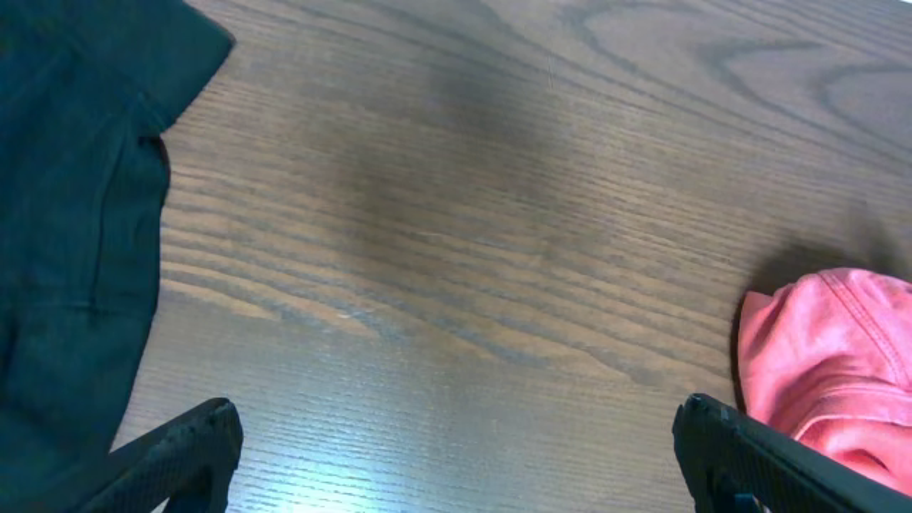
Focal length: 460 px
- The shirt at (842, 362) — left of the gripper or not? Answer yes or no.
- No
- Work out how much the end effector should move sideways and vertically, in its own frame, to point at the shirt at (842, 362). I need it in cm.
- Right: 22.5 centimetres, down: 10.1 centimetres
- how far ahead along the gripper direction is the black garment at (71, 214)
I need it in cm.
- 17.3 centimetres
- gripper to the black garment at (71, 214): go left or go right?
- Left
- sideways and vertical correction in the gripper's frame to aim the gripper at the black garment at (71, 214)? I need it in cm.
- Left: 22.0 centimetres, down: 2.0 centimetres
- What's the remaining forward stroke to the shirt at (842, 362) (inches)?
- 5.7 inches
